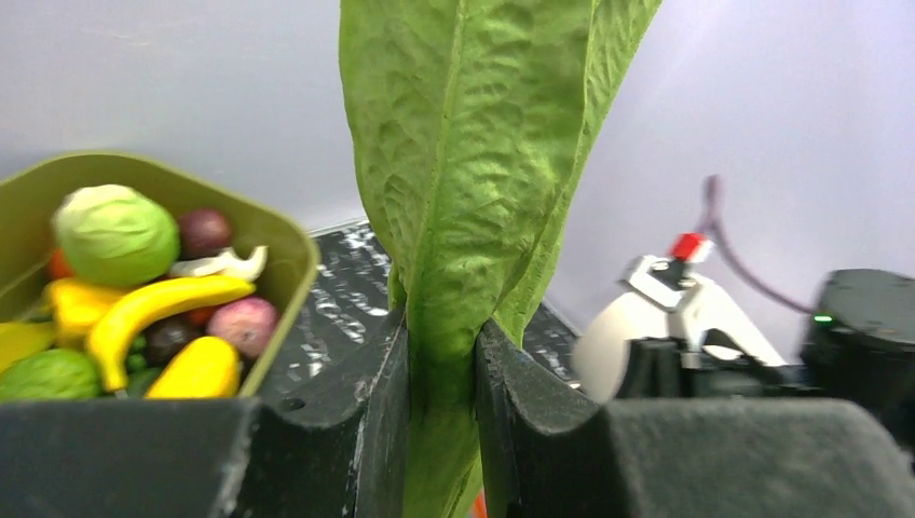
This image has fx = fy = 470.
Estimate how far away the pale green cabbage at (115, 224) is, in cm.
43.8
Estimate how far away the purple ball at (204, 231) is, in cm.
49.0
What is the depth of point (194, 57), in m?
0.475
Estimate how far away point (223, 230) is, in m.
0.495
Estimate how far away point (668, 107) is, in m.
0.717
